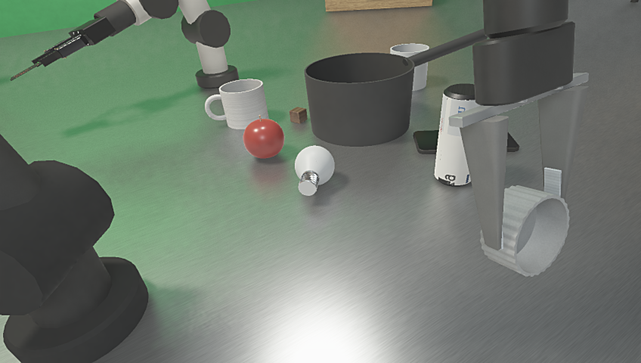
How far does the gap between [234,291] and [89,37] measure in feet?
2.250

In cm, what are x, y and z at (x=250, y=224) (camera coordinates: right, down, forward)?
(-9.3, 5.8, 46.6)

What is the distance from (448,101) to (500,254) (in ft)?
0.825

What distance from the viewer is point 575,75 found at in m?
0.240

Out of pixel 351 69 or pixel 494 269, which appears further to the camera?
pixel 351 69

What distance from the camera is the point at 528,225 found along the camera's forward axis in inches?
10.77

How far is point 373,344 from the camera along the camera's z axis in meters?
0.311

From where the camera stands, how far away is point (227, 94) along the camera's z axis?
696 mm

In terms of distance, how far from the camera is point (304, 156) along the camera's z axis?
0.501 meters

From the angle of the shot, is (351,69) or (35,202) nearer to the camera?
(35,202)

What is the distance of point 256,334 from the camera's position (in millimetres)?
329

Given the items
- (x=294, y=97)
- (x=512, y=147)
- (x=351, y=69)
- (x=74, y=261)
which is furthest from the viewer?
(x=294, y=97)

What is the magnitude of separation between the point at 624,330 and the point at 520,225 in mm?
180

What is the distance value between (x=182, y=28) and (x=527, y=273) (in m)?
1.003

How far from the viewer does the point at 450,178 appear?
49.2 cm

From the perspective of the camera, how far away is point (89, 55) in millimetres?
1553

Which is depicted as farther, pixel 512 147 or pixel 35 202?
pixel 512 147

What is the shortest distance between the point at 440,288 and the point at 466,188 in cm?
18.9

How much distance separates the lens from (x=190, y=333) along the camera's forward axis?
1.102 ft

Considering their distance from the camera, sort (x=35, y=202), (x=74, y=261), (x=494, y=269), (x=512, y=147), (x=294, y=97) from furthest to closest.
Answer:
1. (x=294, y=97)
2. (x=512, y=147)
3. (x=494, y=269)
4. (x=74, y=261)
5. (x=35, y=202)

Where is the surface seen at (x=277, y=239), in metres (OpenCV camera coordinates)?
(-0.054, 0.072, 0.438)

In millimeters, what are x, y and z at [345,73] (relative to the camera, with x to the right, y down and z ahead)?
(52, -228, 744)

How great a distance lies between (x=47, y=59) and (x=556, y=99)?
87.4 centimetres
